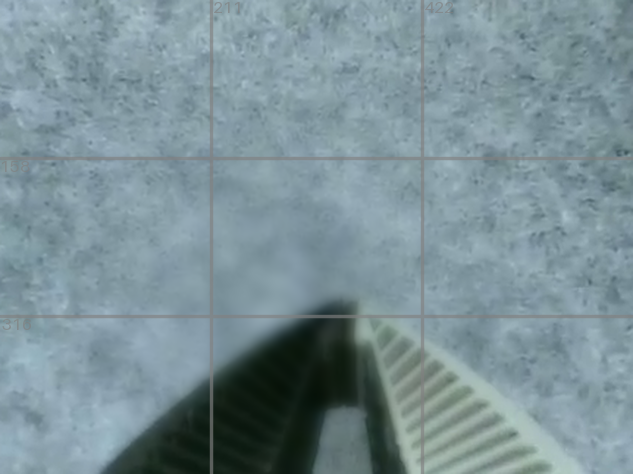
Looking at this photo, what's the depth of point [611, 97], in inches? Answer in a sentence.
The distance between the lens and point [611, 97] is 4.8 inches.
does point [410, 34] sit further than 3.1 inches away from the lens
yes
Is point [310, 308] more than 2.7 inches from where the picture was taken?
yes
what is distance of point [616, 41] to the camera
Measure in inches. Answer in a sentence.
Seen from the camera, point [616, 41] lies at a depth of 4.8 inches.
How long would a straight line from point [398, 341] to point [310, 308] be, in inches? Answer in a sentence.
The vector from point [398, 341] to point [310, 308] has a length of 1.0 inches.
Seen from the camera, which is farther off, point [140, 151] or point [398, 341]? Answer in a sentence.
Of point [140, 151] and point [398, 341], the one farther from the camera is point [140, 151].
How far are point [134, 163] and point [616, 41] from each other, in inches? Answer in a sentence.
The distance separating point [134, 163] and point [616, 41] is roughly 3.8 inches.
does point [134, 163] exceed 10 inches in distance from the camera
no
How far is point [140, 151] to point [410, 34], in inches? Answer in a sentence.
Point [140, 151] and point [410, 34] are 2.3 inches apart.
